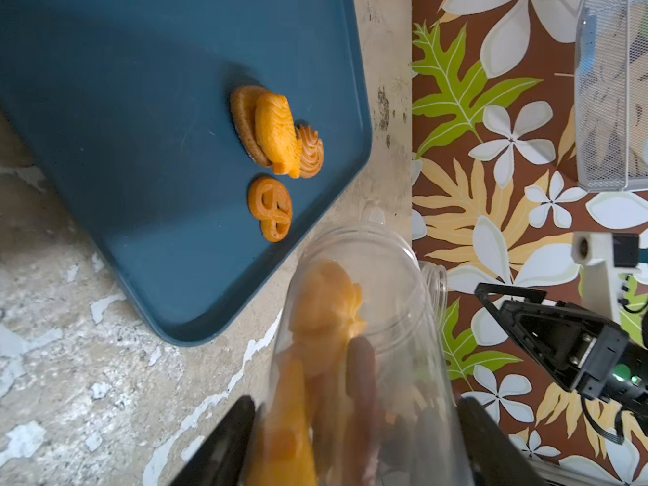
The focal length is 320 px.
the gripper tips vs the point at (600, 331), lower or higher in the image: Lower.
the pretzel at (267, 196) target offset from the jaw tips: 6.4 cm left, 0.5 cm up, 15.8 cm forward.
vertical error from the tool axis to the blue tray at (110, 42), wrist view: 9.5 cm up.
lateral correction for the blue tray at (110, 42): Left.
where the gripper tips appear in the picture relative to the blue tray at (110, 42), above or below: Below.
